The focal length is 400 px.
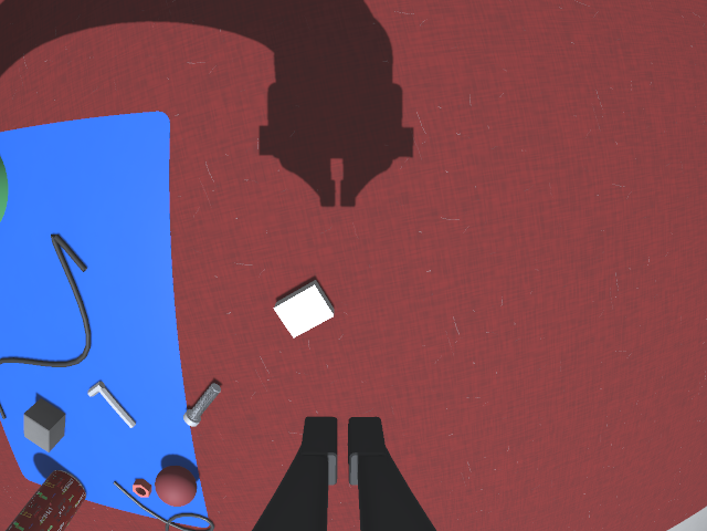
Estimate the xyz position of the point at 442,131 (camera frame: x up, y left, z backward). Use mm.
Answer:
(98, -66, -281)

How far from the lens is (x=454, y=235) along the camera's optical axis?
0.986 ft

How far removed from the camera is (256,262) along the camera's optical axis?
30.1cm

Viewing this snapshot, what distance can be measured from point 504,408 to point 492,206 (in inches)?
7.30

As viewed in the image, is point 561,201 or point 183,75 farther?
point 561,201

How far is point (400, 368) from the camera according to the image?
1.071ft

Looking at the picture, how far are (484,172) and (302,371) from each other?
0.703ft

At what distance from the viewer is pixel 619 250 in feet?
1.009

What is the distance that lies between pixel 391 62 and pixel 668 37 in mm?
282

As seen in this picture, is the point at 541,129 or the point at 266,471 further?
the point at 266,471

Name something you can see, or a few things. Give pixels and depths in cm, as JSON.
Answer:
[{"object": "nut", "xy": [141, 488], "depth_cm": 35.8}, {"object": "block", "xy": [304, 309], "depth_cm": 29.6}, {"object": "hex key", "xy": [112, 402], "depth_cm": 32.3}, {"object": "bolt", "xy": [201, 405], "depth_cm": 31.8}, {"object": "ball", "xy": [176, 486], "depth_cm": 31.4}, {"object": "can", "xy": [51, 505], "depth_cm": 30.1}]

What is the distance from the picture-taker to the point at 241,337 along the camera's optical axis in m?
0.316

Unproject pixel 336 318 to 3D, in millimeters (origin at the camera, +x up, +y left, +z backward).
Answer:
(-41, 13, -314)

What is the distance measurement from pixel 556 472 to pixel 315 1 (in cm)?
50.3

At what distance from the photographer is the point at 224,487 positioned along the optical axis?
35.7 cm

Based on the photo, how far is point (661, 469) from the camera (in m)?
0.384

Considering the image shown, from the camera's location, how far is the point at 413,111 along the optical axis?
277 millimetres

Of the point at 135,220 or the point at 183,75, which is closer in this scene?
the point at 183,75
